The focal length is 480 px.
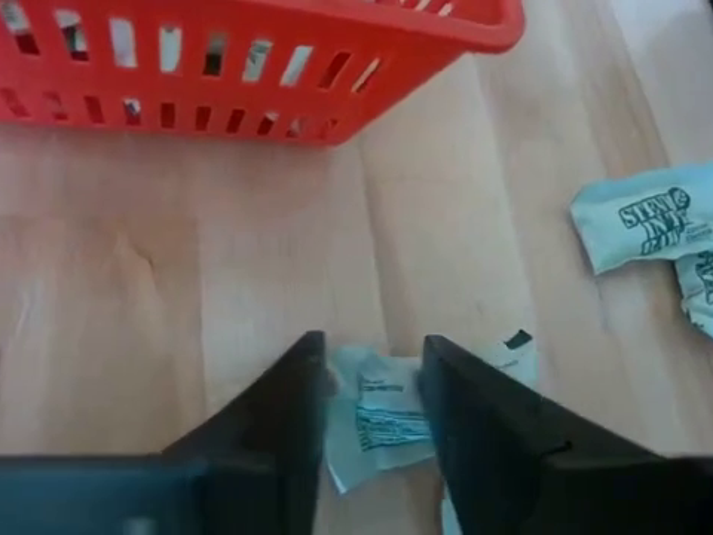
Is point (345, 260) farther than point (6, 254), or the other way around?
point (345, 260)

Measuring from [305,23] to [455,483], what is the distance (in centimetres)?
8.0

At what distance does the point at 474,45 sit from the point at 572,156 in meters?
0.10

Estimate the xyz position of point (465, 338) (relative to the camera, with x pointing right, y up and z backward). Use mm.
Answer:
(28, -18, -125)

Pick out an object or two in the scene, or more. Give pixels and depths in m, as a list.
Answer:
- tray [195, 60]: 0.078 m
- sachet [366, 390]: 0.100 m

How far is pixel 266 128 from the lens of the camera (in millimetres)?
112

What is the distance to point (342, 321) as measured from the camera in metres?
0.11

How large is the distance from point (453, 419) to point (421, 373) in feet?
0.07

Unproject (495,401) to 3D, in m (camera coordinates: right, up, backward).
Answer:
(0.021, -0.020, -0.073)

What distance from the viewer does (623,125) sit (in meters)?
0.18

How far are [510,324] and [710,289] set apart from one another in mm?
74

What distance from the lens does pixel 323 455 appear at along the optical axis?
0.330 ft

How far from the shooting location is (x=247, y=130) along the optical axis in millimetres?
110

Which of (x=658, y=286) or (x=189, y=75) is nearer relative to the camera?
(x=189, y=75)

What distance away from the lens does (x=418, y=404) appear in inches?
4.10

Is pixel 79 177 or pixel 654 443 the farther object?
pixel 654 443

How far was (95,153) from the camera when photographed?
4.05 inches

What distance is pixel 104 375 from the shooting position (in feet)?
0.30
